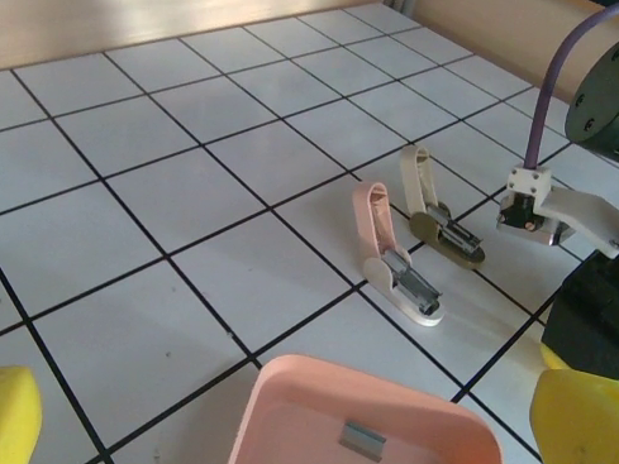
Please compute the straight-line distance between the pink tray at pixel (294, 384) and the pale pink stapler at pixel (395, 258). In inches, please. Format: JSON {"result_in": 5.2}
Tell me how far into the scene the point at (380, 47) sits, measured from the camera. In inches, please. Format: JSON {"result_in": 27.7}
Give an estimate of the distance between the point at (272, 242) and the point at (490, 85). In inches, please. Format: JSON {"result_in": 17.8}
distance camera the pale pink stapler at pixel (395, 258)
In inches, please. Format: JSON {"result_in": 14.8}
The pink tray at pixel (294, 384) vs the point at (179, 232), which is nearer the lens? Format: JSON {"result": "pink tray at pixel (294, 384)"}
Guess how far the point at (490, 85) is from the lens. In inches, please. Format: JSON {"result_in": 27.0}
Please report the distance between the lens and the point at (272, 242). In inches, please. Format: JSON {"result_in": 15.5}
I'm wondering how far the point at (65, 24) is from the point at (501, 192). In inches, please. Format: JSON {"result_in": 19.0}
